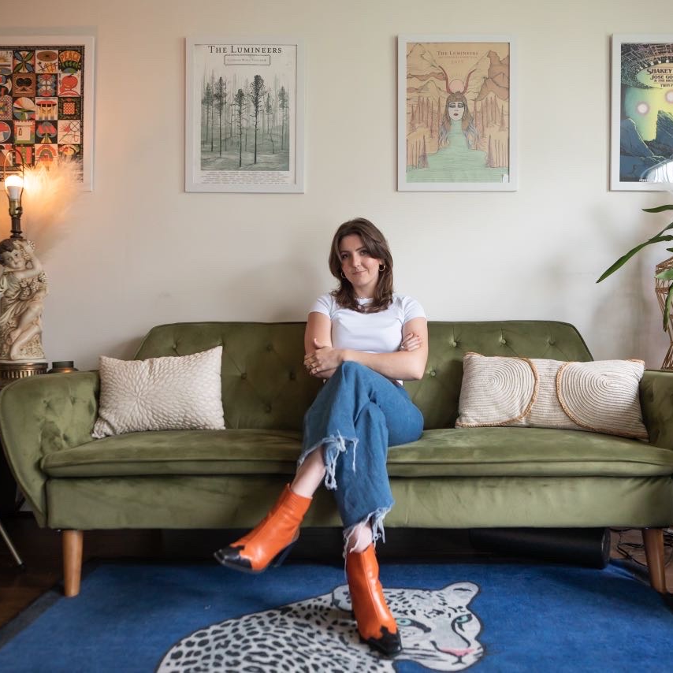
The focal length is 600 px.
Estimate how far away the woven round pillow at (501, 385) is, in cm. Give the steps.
Edge pixels: (460, 390), (535, 390)
Actual size ≈ 27.0 cm
Size in pixels = 535 − 460 = 75 px
Depth = focal length × actual size / size in pixels = 600 × 27.0 / 75 = 216.0 cm
